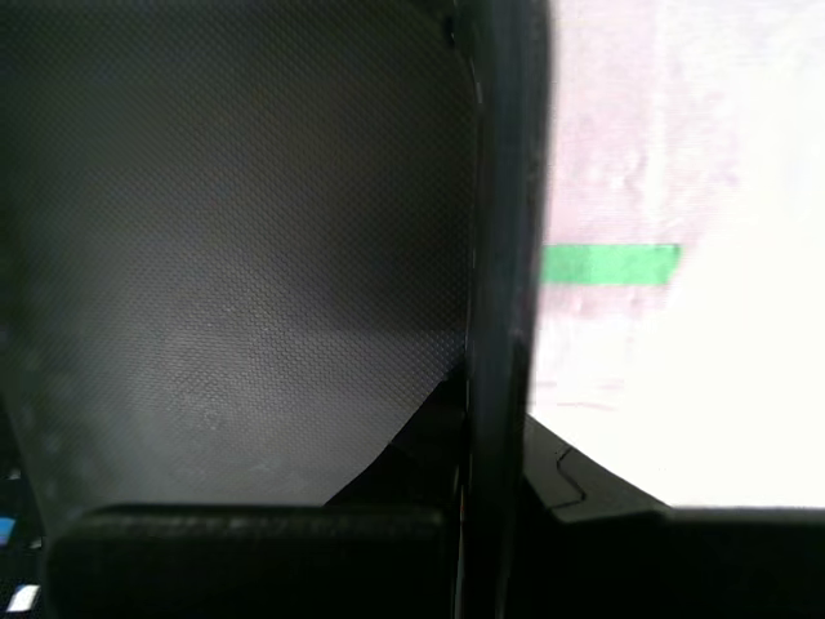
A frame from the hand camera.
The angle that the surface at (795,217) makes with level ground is 0°.
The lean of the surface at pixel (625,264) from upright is 90°.
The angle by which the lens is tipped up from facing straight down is 14°.
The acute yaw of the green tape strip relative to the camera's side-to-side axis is 1°.
